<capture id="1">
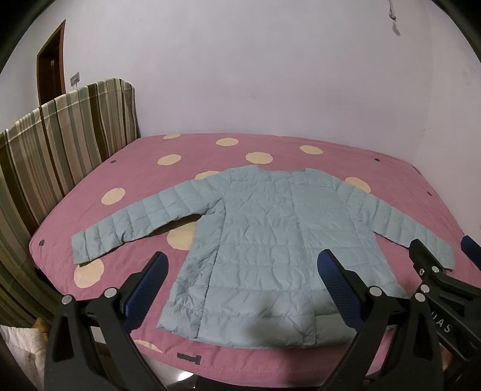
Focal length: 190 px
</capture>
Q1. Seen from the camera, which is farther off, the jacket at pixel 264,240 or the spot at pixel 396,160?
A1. The spot at pixel 396,160

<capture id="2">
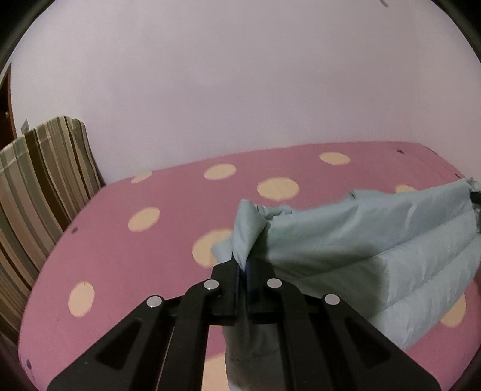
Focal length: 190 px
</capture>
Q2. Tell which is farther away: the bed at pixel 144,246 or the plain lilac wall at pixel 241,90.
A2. The plain lilac wall

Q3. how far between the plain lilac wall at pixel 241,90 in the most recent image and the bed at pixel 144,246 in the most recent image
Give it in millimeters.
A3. 609 mm

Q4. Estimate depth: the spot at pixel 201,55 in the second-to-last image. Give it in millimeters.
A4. 738 mm

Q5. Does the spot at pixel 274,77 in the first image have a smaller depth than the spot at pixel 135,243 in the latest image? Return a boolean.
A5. False

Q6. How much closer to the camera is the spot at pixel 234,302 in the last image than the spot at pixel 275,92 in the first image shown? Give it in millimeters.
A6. 744 mm

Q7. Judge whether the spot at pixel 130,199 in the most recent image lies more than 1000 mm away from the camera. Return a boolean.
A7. False

